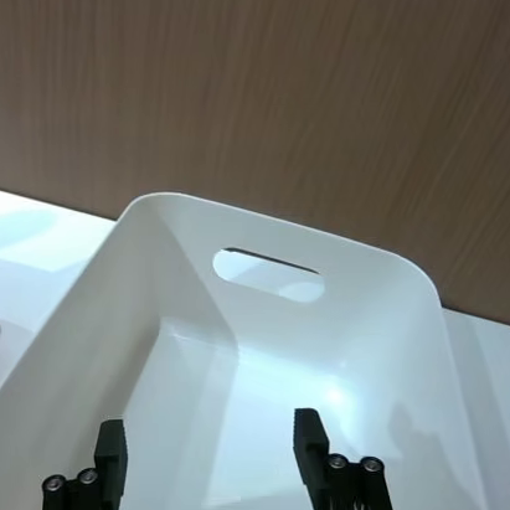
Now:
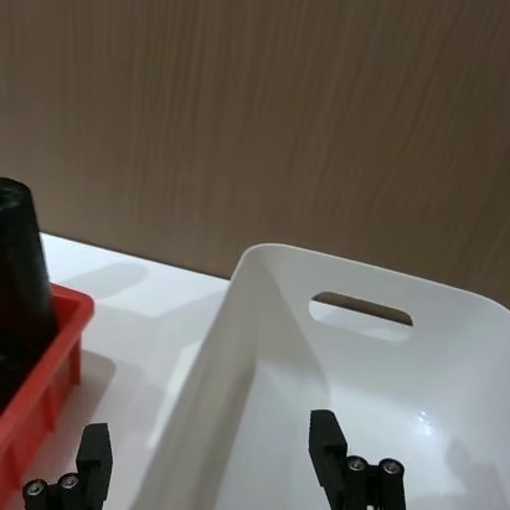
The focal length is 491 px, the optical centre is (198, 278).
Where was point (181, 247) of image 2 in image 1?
[92, 192]
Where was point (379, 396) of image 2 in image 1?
[290, 359]
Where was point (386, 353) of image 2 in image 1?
[297, 313]
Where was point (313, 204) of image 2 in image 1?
[231, 145]
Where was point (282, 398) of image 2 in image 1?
[185, 362]
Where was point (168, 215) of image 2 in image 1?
[74, 155]
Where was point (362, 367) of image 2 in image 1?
[273, 329]
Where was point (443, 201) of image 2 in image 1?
[372, 145]
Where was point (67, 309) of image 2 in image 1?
out of view
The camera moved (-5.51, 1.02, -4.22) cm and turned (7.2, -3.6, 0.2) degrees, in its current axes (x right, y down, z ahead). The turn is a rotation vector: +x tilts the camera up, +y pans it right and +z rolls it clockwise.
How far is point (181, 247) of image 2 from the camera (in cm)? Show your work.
In image 1: (92, 192)
Lens distortion: small
With the camera's turn undone = (92, 192) rotated by (-7.2, 3.6, -0.2) degrees = (125, 255)
Parallax in x = 125 - 181 = -56 px
Pixels from centre = 125 - 198 = -73 px
Depth = (focal length * move right - pixels from centre * move ahead) / parallax = (491 * (-5.51) - (-73) * (-4.22)) / (-56) = (-2705.41 - 308.06) / (-56) = -3013.47 / (-56) = 53.8 cm
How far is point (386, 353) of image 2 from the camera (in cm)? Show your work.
In image 1: (297, 313)
Lens distortion: small
With the camera's turn undone = (297, 313) rotated by (-7.2, 3.6, -0.2) degrees = (332, 377)
Parallax in x = 332 - 386 = -54 px
Pixels from centre = 332 - 198 = 134 px
Depth = (focal length * move right - pixels from centre * move ahead) / parallax = (491 * (-5.51) - 134 * (-4.22)) / (-54) = (-2705.41 - (-565.48)) / (-54) = -2139.93 / (-54) = 39.6 cm
